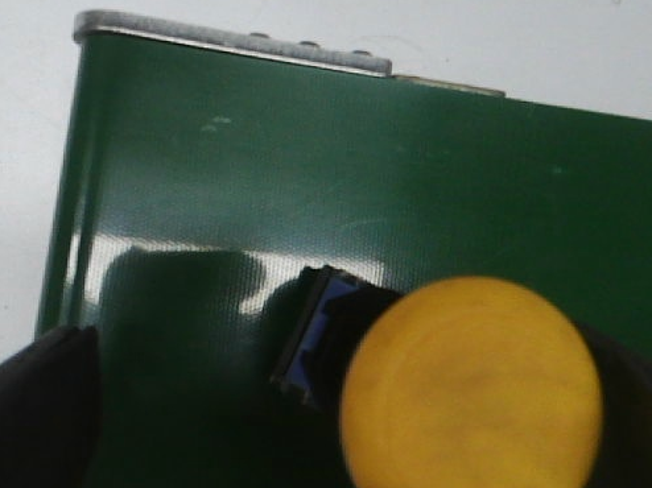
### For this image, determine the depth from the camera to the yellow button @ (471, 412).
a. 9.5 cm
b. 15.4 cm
a. 9.5 cm

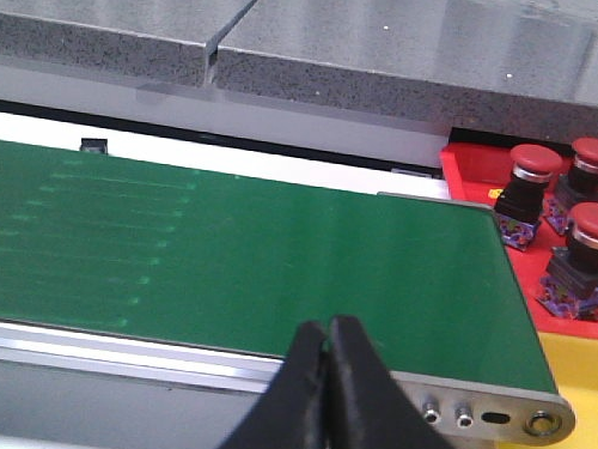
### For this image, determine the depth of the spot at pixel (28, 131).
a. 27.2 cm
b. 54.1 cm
b. 54.1 cm

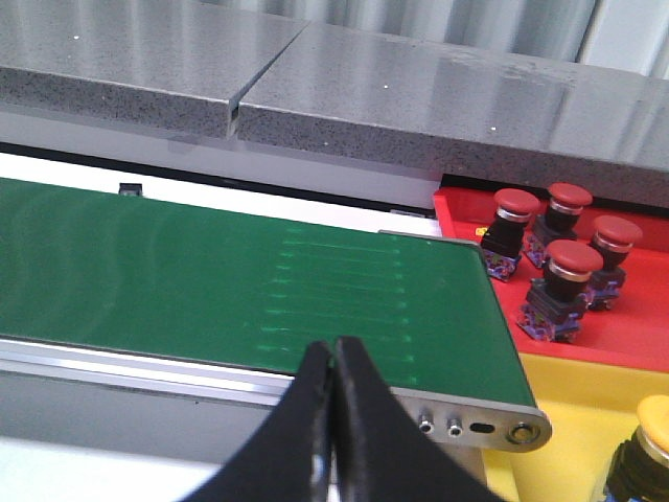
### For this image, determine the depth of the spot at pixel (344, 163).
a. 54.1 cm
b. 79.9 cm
a. 54.1 cm

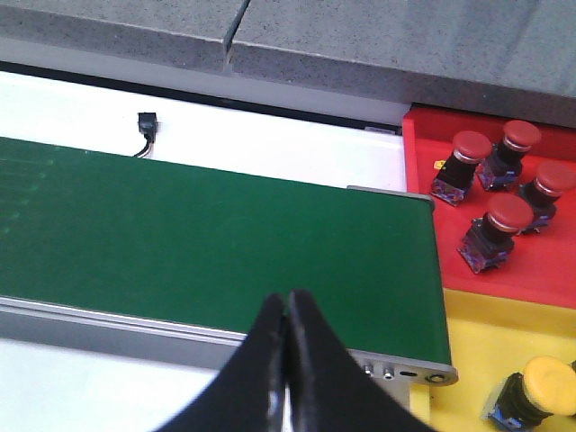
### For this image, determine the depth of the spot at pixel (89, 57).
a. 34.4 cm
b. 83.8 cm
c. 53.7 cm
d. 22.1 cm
c. 53.7 cm

